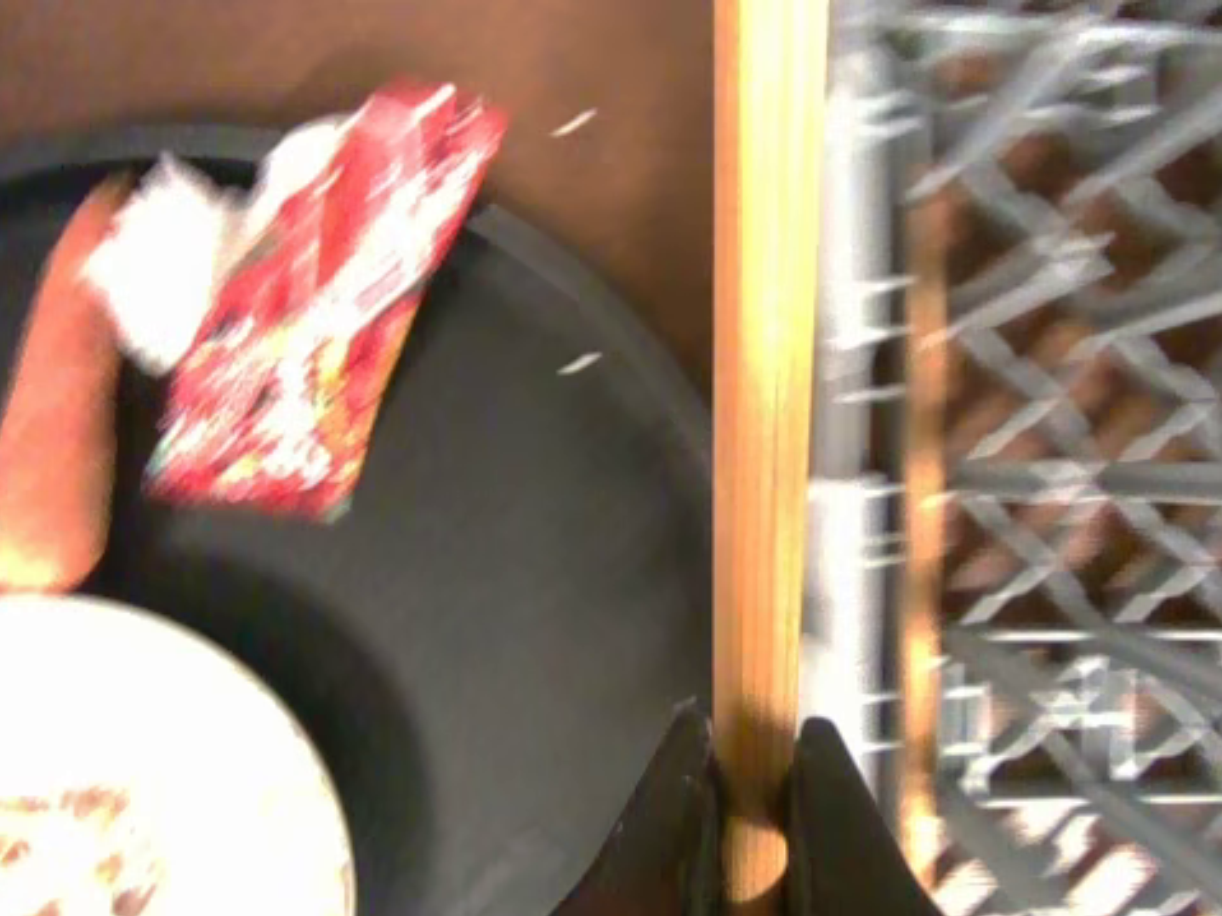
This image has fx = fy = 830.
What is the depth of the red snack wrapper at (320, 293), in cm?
24.8
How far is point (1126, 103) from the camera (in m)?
0.27
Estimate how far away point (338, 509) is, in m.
0.27
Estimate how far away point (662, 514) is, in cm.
27.8
